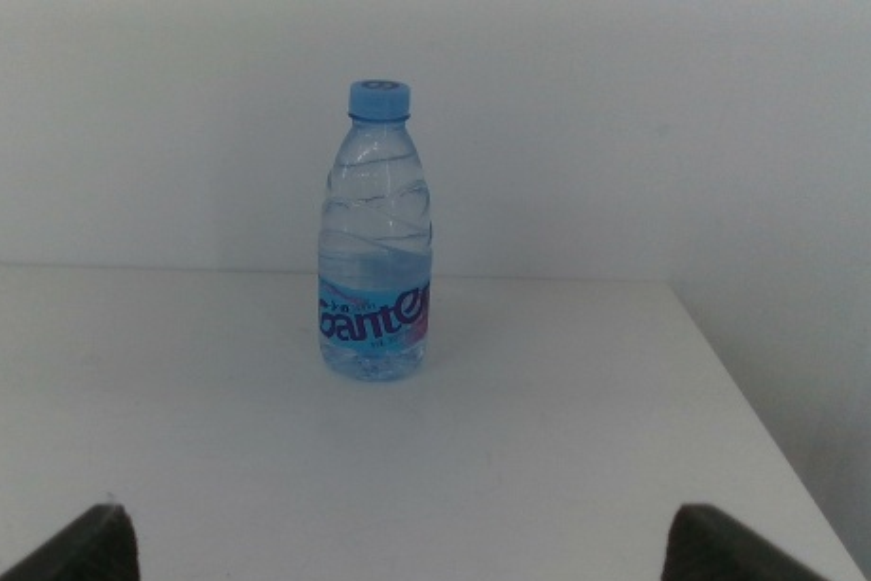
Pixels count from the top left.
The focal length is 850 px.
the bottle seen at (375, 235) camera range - 47.5 cm.
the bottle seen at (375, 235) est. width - 6.3 cm.
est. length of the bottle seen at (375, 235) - 17.0 cm.
